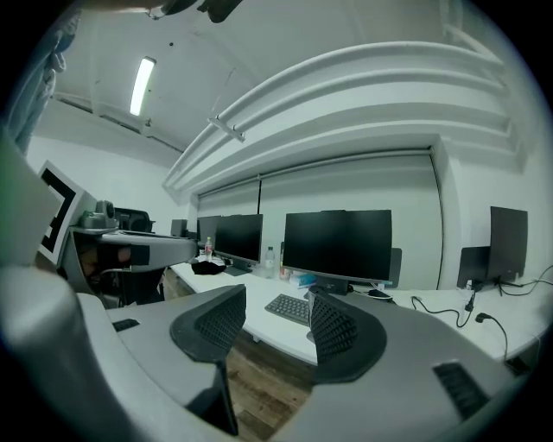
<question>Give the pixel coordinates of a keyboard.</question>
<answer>(291, 308)</answer>
